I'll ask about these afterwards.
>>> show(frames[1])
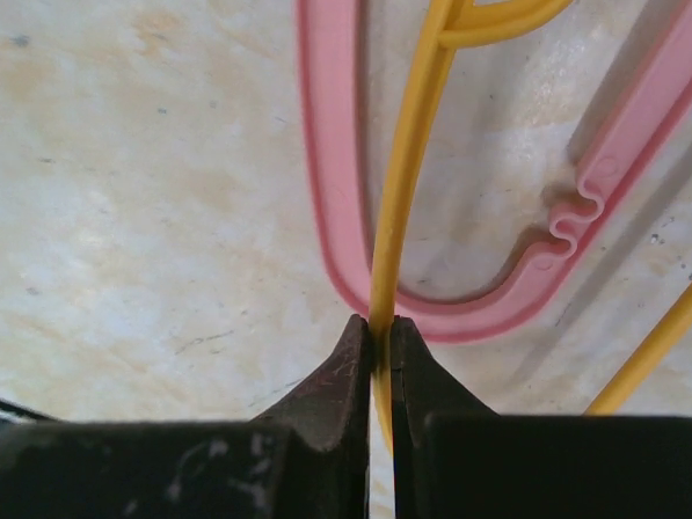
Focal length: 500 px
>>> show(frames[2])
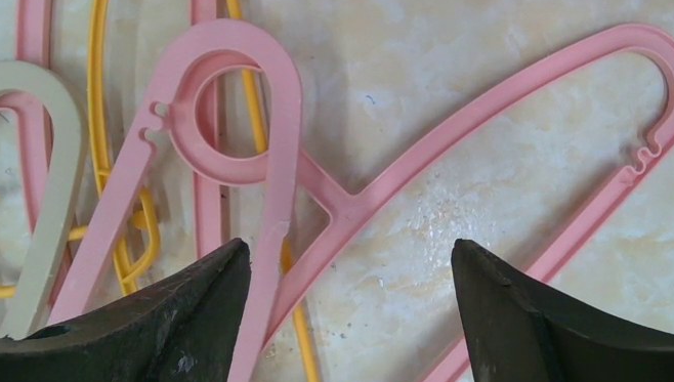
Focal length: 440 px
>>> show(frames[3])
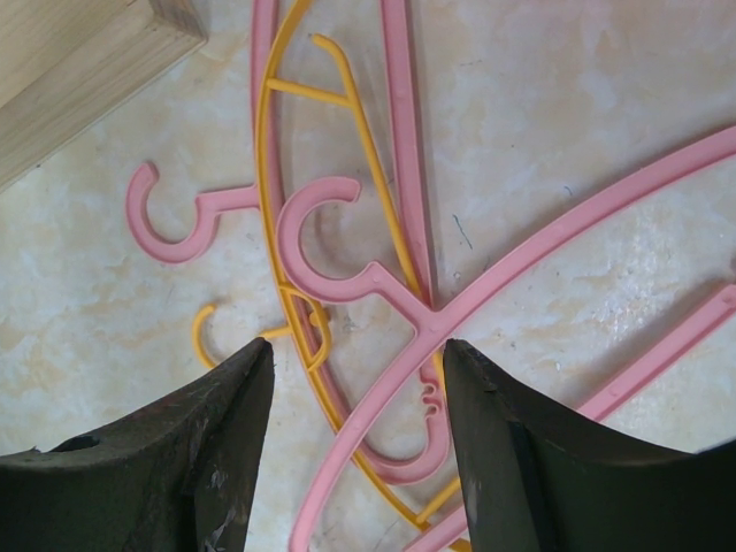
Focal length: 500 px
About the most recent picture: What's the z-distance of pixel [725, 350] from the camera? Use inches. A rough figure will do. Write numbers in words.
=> Eleven inches.
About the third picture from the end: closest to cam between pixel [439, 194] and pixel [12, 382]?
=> Pixel [439, 194].
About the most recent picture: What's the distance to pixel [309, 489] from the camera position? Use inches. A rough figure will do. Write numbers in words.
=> Fourteen inches.
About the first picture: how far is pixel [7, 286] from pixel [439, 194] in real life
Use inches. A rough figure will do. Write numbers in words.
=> Seven inches.
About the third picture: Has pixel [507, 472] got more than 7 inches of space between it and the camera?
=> No.
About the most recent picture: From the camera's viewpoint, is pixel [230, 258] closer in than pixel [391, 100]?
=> No.
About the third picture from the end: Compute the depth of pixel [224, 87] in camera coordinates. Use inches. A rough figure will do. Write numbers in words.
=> Six inches.
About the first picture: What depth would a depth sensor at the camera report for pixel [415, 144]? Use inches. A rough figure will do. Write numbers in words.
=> Four inches.
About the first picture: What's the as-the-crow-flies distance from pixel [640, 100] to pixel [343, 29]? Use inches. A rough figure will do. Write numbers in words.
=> Three inches.
